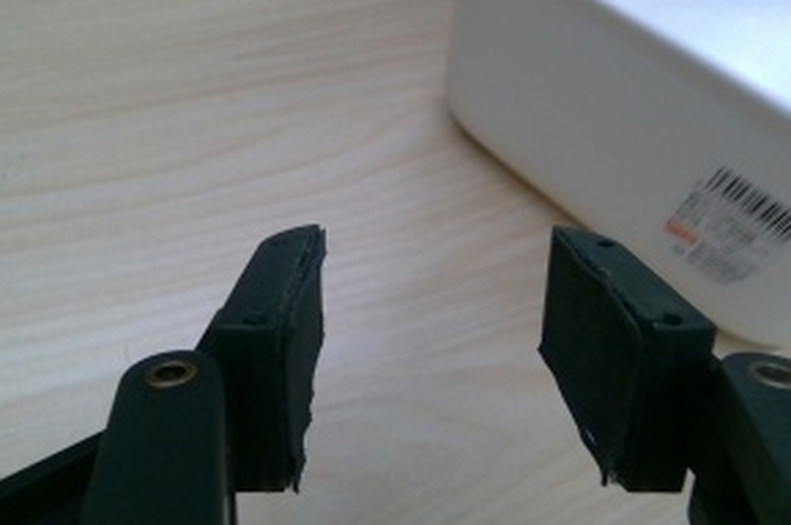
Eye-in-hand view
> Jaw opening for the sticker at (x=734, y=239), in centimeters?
roughly 2.6 cm
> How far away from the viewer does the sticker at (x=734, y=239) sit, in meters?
roughly 0.159 m
